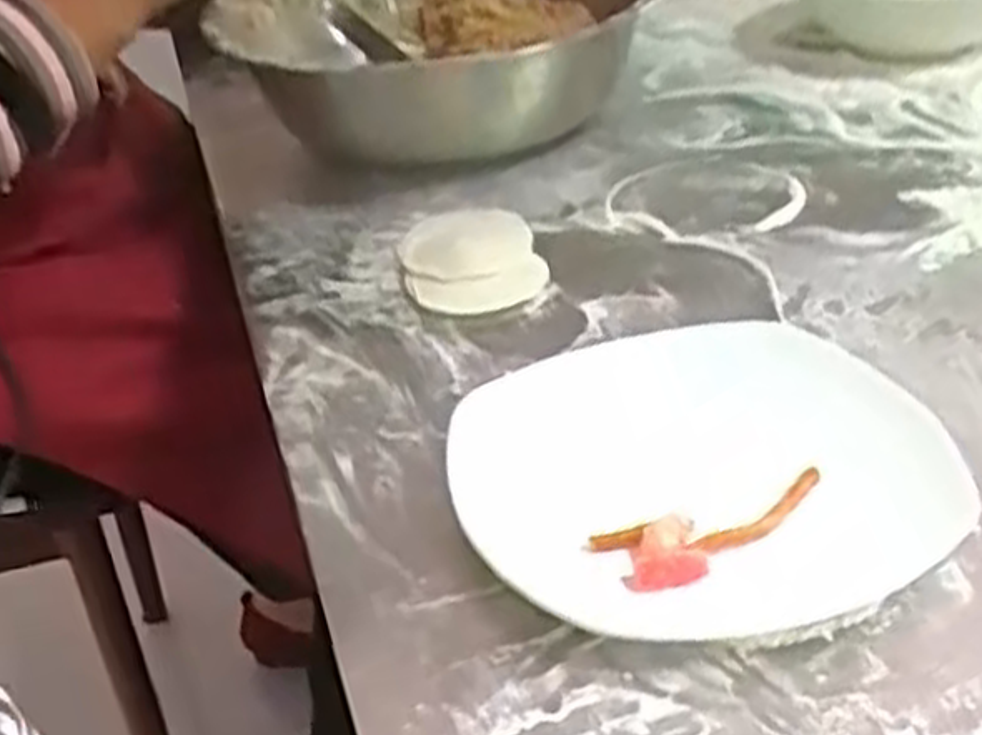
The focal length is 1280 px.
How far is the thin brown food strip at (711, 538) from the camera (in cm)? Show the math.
Edges: (588, 550), (821, 476)
Actual size ~ 8.8 cm
Apparent size = sqrt((821 - 588)**2 + (550 - 476)**2) = 244 px
Distance = focal length * actual size / apparent size = 1280 * 8.8 / 244 = 46.2 cm
